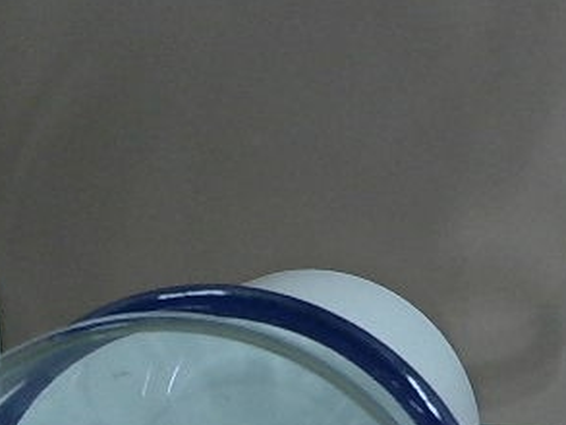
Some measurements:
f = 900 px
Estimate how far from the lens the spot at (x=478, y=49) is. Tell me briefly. From where the picture was taken, the spot at (x=478, y=49) is about 26.0 centimeters away.
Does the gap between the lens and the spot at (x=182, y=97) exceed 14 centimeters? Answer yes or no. yes
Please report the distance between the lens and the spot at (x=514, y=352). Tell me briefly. The distance from the camera to the spot at (x=514, y=352) is 26.0 centimeters.
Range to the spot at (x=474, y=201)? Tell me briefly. Relative to the camera, the spot at (x=474, y=201) sits at a depth of 26.2 centimeters.
